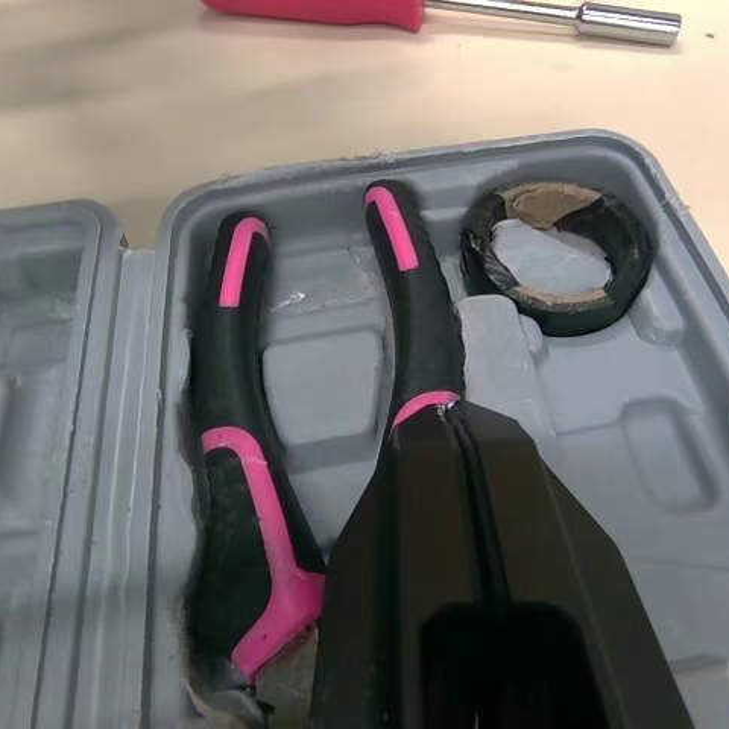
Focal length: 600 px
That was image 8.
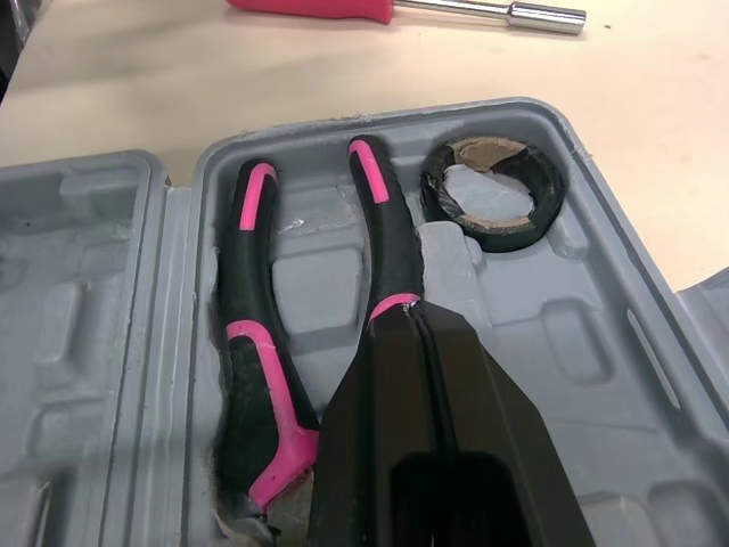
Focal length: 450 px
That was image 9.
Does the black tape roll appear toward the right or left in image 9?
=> right
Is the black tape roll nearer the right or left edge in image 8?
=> right
